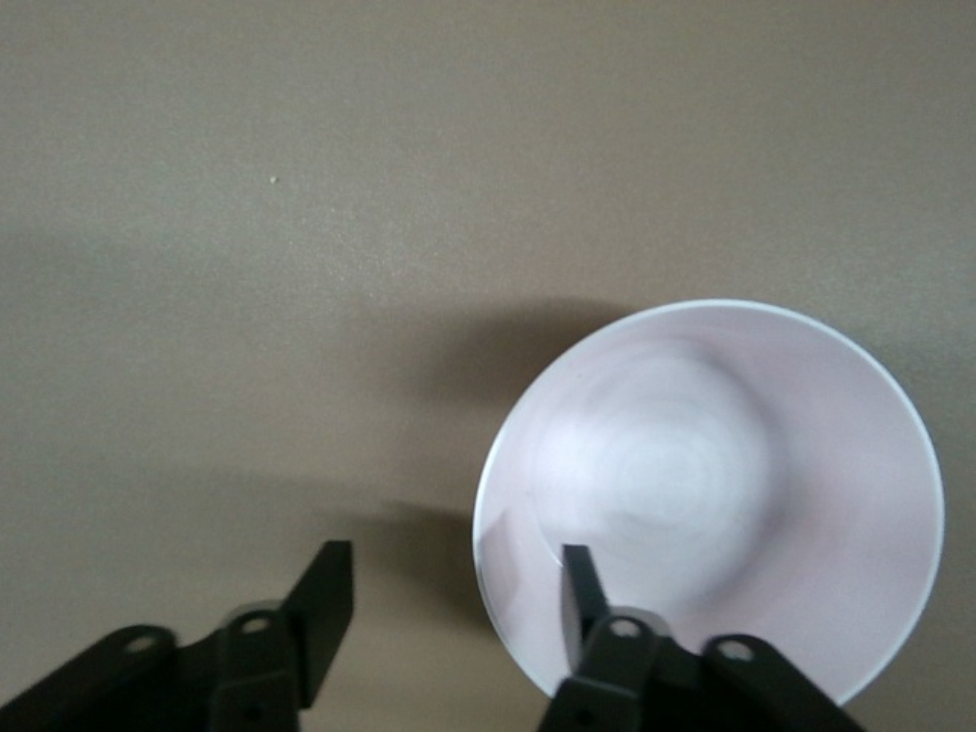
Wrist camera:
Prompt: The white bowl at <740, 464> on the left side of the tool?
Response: nope

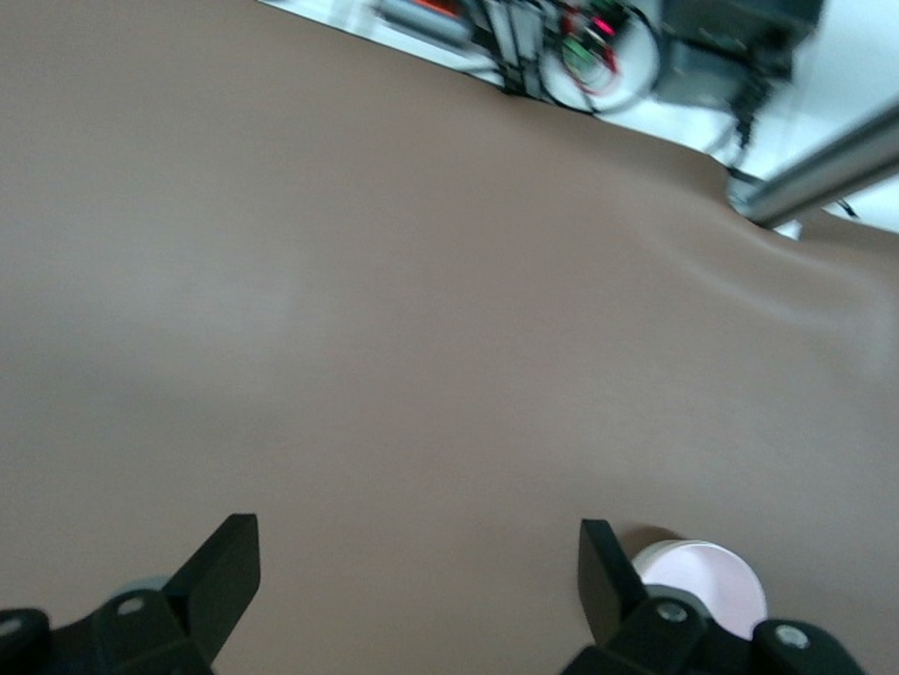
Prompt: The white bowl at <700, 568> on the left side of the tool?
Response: nope

